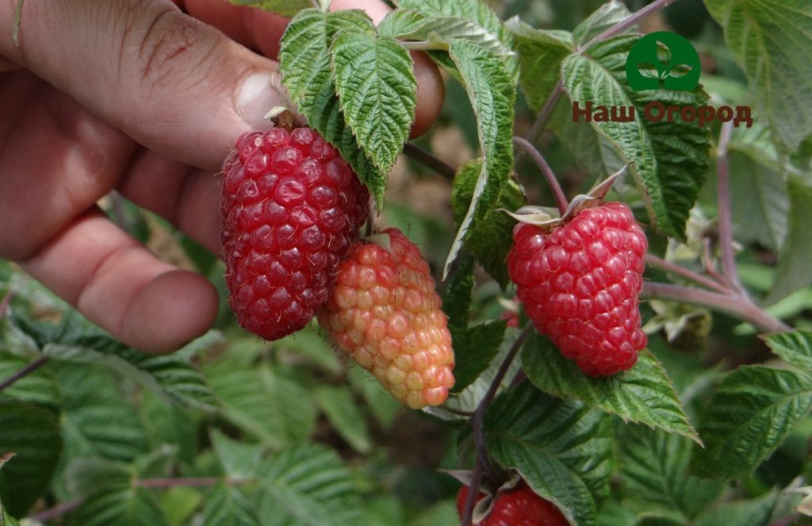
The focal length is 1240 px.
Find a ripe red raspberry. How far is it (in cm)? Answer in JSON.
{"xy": [285, 227], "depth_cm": 22.7}
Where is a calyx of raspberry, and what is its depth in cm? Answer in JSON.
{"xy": [574, 206], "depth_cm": 24.0}
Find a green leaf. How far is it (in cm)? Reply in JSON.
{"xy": [491, 133], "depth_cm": 22.4}
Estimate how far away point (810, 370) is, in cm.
25.9
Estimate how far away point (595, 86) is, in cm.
24.5
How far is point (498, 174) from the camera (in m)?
0.225
